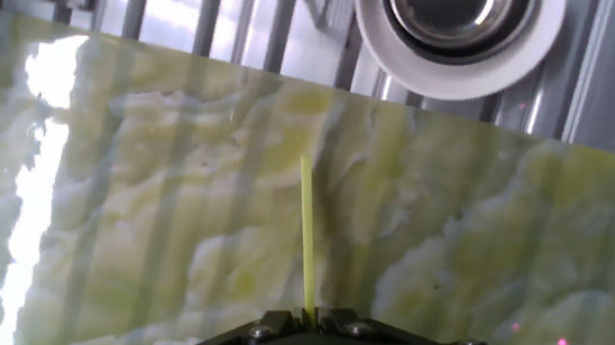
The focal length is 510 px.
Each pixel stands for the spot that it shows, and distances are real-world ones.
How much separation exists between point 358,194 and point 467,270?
0.07 metres

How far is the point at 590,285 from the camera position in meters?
0.27

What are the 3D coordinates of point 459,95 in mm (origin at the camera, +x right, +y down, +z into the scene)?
(75, -38, 248)

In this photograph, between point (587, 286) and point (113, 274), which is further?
point (113, 274)

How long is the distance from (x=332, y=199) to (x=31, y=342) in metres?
0.19

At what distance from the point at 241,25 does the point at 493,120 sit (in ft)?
0.47

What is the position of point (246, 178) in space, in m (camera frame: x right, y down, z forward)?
(-0.033, 0.003, 0.278)

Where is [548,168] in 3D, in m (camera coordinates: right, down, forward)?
(0.126, -0.002, 0.265)

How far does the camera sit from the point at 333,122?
27.1 centimetres

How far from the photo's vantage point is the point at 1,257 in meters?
0.29

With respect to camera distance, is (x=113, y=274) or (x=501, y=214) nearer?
(x=501, y=214)

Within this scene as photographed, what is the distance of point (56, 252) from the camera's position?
290 mm

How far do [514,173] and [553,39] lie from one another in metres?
0.07

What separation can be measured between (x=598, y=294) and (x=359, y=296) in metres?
0.13

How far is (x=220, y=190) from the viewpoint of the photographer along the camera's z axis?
0.917 ft

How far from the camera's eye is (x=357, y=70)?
0.27m

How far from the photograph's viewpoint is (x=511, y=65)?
246 mm

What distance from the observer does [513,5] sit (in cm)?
24.3

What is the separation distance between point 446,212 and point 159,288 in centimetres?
16.4

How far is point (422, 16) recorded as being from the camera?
255mm
